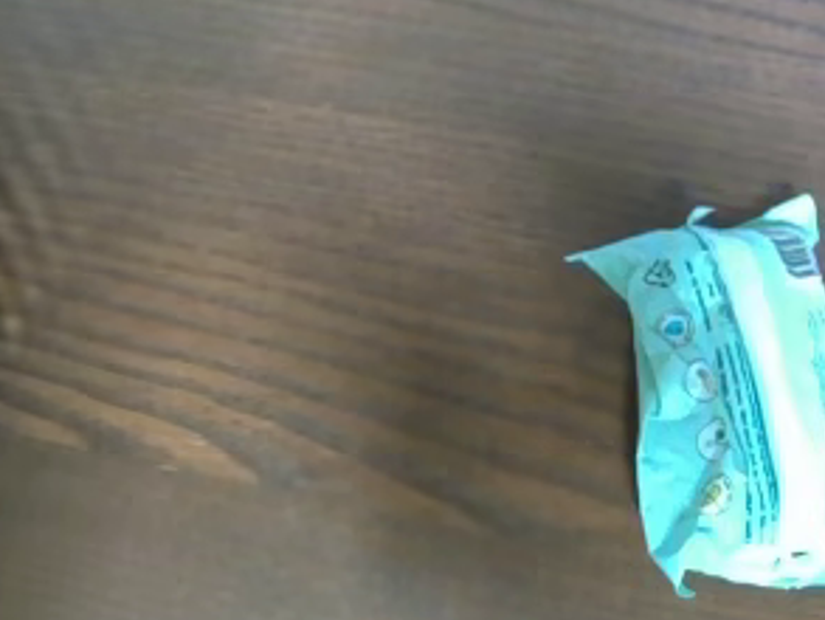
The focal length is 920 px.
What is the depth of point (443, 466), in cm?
29.6
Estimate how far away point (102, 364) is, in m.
0.317
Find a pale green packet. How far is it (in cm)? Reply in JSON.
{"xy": [767, 514], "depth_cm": 24.7}
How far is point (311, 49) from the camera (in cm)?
34.6
